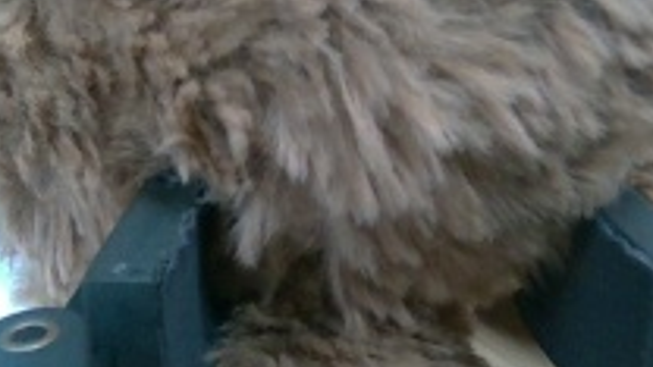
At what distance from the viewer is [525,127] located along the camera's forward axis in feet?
0.25

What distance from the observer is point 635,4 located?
7.5cm

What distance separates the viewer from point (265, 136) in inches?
2.97

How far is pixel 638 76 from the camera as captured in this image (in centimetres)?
7.7

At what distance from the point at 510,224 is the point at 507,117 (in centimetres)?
1.4

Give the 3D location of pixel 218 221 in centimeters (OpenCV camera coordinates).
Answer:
(-1.3, 0.4, 8.1)

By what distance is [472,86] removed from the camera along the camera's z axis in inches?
2.87

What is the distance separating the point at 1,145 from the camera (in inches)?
3.41

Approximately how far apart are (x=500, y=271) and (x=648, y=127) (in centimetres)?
2.4

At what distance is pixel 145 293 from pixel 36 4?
39 millimetres

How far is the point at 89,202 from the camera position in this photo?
0.09 m

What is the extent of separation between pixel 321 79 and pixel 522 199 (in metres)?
0.03

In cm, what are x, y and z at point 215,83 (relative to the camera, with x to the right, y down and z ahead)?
(-1.2, -1.1, 7.6)

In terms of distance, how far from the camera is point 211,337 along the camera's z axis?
0.08 m

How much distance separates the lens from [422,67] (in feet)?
0.24

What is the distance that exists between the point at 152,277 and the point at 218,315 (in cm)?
2.1

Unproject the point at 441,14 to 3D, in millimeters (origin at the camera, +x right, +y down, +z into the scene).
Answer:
(12, -18, 73)
